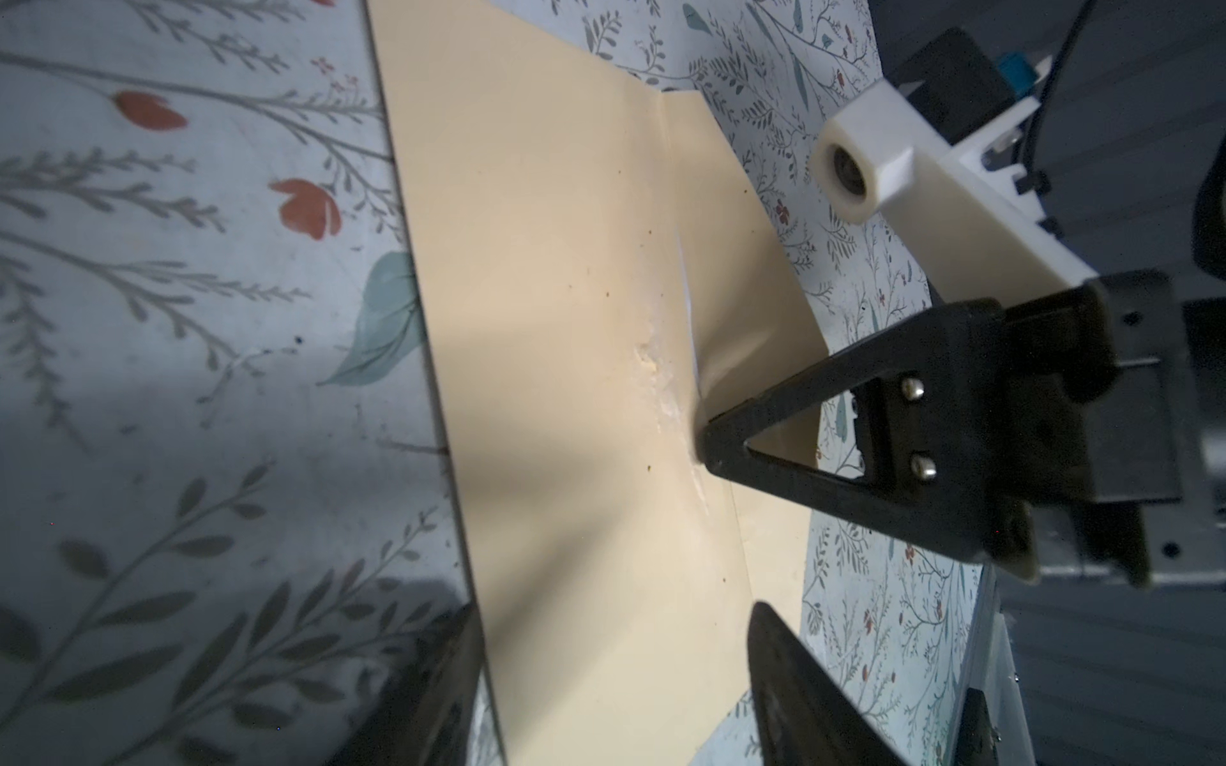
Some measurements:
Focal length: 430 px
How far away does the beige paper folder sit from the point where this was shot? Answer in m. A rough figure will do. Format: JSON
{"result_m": 0.14}
